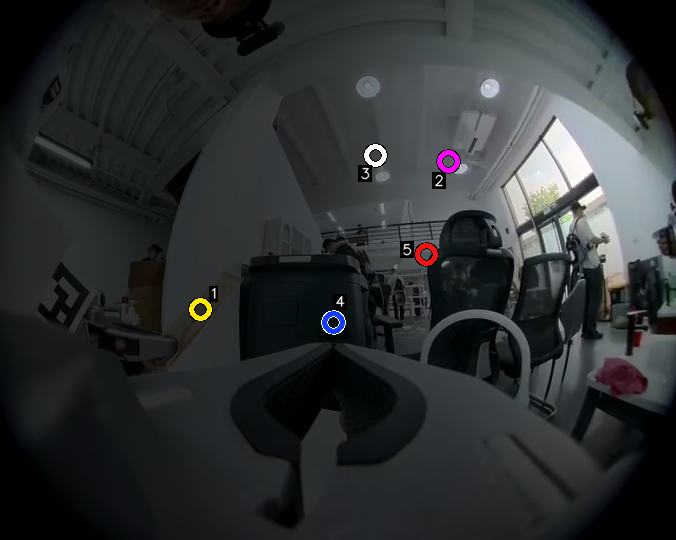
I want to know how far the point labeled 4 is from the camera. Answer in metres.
approximately 0.632 m

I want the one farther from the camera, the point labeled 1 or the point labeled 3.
the point labeled 3

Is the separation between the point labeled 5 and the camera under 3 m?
nope

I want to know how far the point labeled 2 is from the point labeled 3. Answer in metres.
approximately 2.632 m

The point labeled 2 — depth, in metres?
approximately 4.278 m

